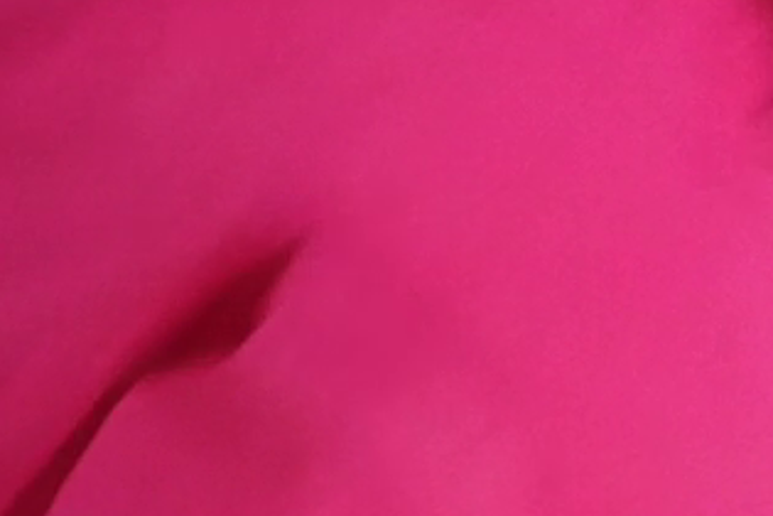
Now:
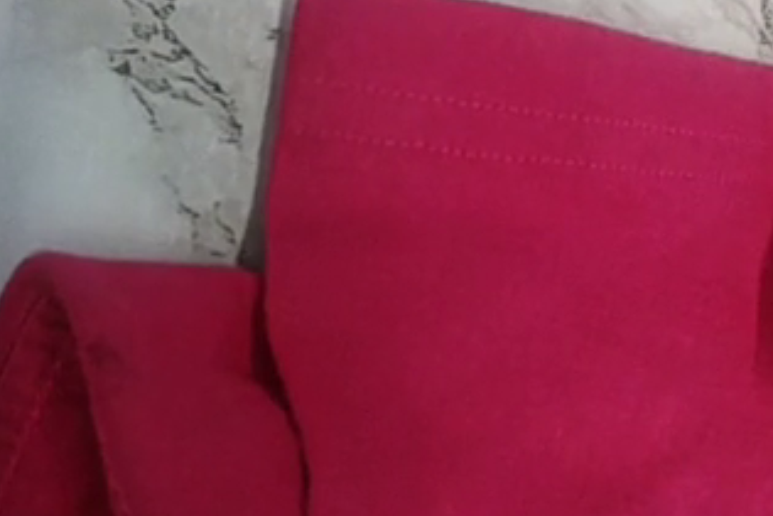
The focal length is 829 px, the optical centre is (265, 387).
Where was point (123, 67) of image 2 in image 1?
out of view
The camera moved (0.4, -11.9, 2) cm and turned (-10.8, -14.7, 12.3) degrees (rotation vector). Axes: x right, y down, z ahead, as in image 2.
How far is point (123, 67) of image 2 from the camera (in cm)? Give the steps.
In image 1: out of view, so can't triangulate
Depth by eye ≈ 11.0 cm
